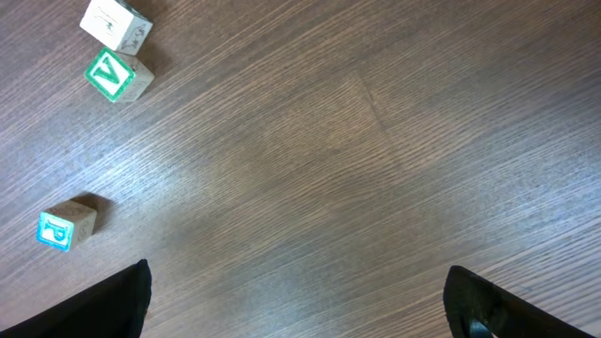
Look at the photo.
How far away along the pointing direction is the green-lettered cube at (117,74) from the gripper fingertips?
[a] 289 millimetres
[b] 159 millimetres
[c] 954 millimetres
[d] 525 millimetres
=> b
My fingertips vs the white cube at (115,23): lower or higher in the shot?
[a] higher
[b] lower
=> b
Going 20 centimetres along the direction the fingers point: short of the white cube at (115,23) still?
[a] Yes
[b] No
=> b
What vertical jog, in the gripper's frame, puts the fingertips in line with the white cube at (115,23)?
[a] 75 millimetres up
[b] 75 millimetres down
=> a
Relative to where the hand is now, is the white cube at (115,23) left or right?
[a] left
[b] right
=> a
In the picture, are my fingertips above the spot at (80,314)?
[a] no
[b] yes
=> b
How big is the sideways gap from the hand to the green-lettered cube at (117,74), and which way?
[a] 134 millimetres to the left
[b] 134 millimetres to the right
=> a
